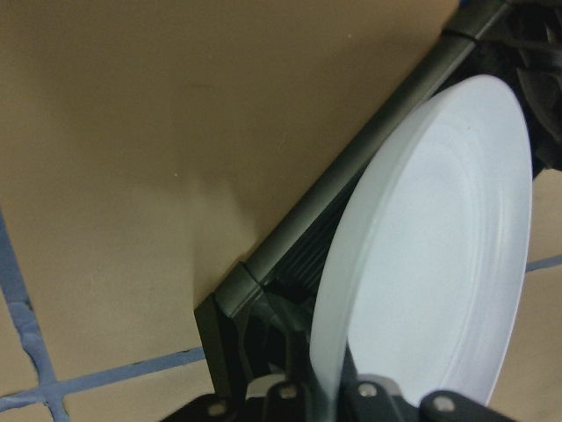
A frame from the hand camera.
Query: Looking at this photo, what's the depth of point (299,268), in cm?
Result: 22.2 centimeters
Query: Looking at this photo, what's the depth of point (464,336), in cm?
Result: 23.6 centimeters
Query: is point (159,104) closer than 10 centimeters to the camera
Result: no
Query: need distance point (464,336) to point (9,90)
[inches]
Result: 10.1 inches
